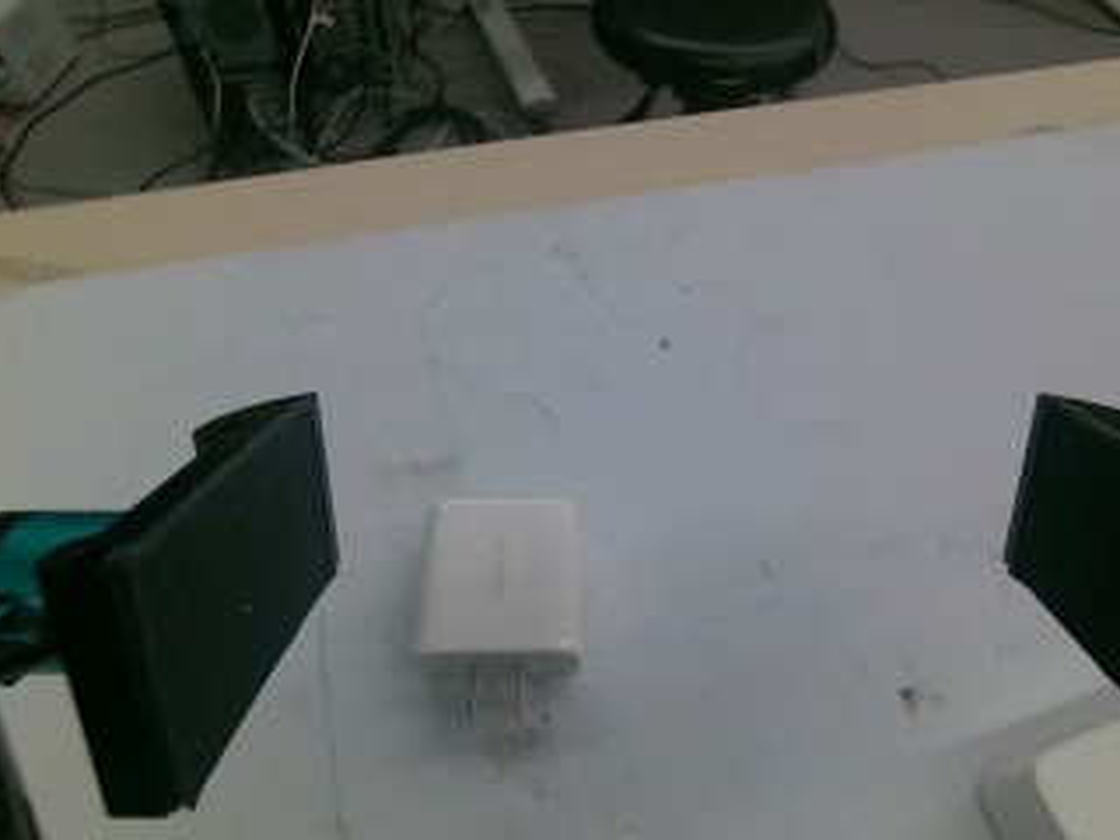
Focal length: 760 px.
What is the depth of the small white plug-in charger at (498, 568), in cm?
22.2
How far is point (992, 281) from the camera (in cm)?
34.2
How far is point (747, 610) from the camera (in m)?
0.25
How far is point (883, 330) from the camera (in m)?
0.32
